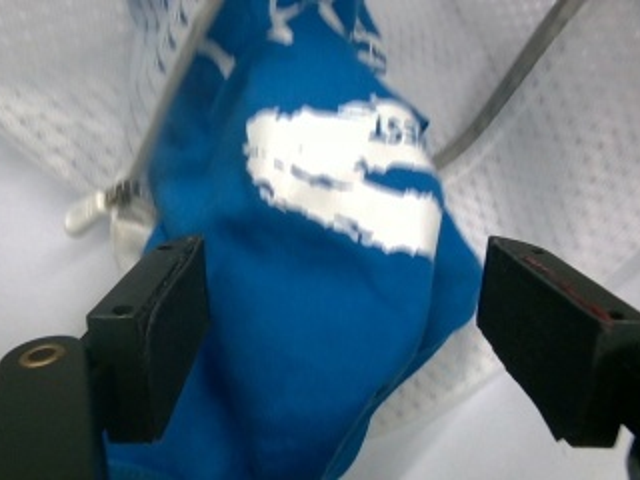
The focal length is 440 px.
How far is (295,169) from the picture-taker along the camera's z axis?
0.292 feet

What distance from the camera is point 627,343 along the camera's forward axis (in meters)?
0.07

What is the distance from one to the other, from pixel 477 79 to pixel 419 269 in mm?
170

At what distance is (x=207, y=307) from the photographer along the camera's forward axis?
0.285ft

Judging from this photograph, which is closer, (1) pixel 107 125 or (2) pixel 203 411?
(2) pixel 203 411

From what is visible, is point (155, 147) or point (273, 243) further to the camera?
point (155, 147)

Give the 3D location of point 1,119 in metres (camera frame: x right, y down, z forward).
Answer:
(-0.134, -0.051, 0.176)

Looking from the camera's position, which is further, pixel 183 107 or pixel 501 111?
pixel 501 111

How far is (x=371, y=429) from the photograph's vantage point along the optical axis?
0.15 metres

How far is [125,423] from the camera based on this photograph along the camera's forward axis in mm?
62

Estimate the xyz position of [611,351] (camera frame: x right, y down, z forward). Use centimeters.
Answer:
(4.3, 1.7, 6.6)

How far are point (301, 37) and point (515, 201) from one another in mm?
132

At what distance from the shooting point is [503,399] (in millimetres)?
163

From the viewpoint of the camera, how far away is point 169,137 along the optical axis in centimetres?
11.4

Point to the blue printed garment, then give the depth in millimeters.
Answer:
[319, 301], 84 millimeters

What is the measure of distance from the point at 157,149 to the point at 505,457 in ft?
0.50

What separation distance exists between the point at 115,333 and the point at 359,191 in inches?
2.07

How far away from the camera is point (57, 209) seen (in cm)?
16.7
